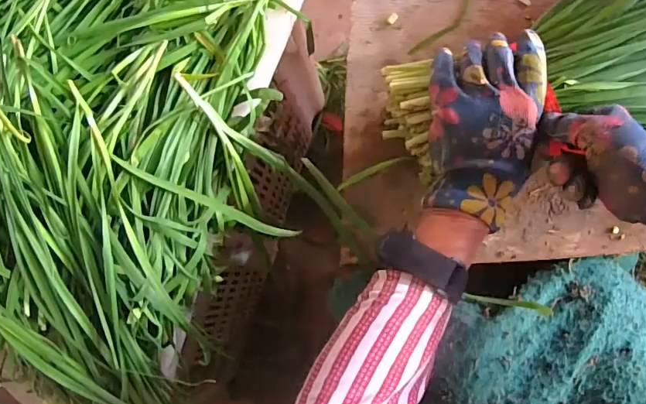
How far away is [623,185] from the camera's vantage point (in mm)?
265

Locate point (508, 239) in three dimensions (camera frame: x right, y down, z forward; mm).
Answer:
(158, 36, 390)

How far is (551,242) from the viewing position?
0.380 meters

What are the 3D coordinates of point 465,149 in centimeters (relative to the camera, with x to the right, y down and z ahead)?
(10.2, -3.7, 33.1)

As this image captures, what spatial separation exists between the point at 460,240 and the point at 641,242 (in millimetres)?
192

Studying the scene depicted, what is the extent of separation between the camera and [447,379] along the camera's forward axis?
33.2 cm

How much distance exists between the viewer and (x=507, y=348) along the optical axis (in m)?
0.339

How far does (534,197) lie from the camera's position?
0.387 m

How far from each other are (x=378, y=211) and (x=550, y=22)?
0.217 metres

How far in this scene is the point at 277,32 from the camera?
0.453 meters

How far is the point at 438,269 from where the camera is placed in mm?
305

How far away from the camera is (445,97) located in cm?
32.9

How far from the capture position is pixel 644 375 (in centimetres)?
32.7

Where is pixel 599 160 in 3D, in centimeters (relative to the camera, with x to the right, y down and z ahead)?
(18.0, -2.2, 27.5)
